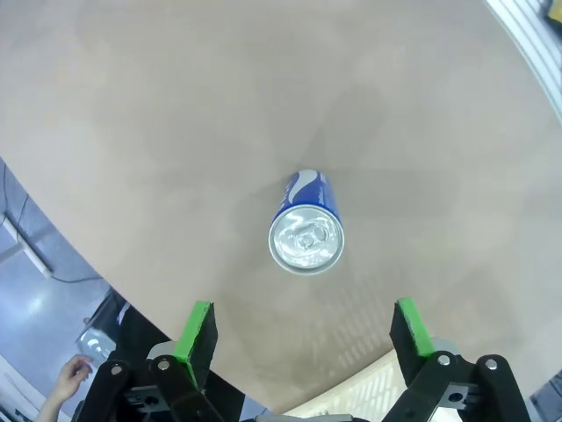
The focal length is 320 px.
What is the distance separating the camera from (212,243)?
1.200 ft

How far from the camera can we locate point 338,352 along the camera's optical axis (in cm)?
40.3

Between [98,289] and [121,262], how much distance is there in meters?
1.386

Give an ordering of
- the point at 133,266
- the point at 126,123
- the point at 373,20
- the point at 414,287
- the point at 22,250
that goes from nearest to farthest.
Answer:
1. the point at 373,20
2. the point at 126,123
3. the point at 414,287
4. the point at 133,266
5. the point at 22,250

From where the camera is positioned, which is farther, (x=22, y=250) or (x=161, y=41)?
(x=22, y=250)

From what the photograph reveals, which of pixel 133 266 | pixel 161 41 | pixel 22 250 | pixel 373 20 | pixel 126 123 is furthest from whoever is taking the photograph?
pixel 22 250

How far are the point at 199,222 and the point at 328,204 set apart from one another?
18.4 cm

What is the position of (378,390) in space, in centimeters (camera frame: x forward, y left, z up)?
(35.7, -12.7, -22.5)

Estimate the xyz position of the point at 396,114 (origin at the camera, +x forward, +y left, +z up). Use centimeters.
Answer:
(30.2, -12.0, 10.5)

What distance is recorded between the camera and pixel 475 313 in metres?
0.369

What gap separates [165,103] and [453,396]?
1.148 feet

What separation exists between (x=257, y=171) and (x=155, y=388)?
0.271 metres

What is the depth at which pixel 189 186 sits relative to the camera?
347 millimetres

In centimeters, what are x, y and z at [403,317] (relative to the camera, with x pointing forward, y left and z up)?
(11.6, -4.9, -4.0)

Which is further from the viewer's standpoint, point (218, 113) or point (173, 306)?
point (173, 306)

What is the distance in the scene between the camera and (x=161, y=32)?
29.3 cm

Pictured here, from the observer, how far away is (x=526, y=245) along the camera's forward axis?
33.2 cm

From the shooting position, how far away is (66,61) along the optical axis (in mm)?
309

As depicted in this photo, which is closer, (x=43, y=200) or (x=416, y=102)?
(x=416, y=102)

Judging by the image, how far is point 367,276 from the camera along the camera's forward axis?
1.190ft

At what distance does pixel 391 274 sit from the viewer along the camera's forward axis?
360mm

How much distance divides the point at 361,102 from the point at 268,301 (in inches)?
9.99

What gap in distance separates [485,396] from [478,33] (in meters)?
0.354
